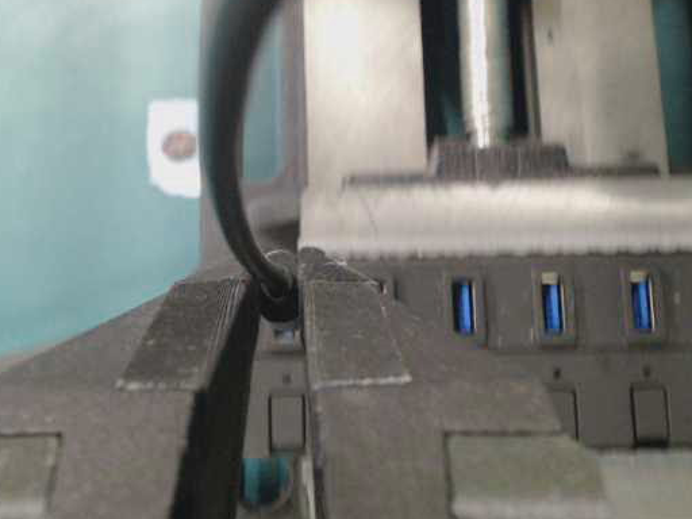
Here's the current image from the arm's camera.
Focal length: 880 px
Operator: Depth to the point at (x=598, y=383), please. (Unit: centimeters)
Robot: 20.2 cm
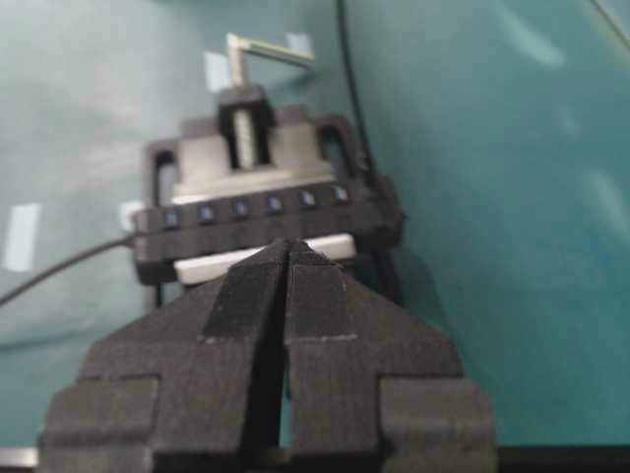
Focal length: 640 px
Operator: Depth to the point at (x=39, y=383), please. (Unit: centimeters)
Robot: 38.0 cm
